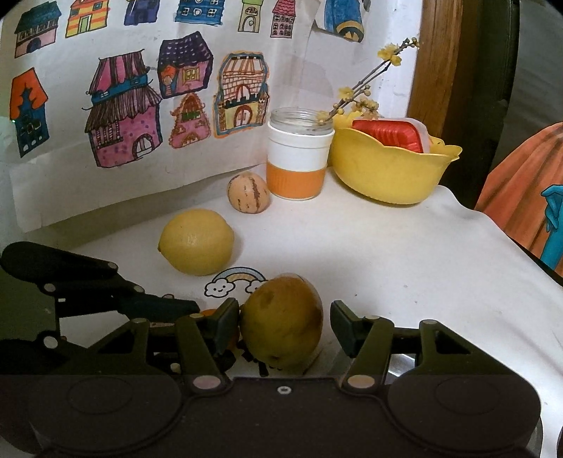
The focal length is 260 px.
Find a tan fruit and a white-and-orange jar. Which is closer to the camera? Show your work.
Tan fruit: pixel (196, 242), depth ≈ 19.2 cm
White-and-orange jar: pixel (299, 138), depth ≈ 28.1 cm
Compare the depths: 19.2 < 28.1
Closer: tan fruit
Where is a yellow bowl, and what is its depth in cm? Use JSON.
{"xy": [386, 174], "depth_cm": 30.2}
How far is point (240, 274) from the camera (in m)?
0.228
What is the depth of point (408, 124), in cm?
28.1
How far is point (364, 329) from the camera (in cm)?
9.8
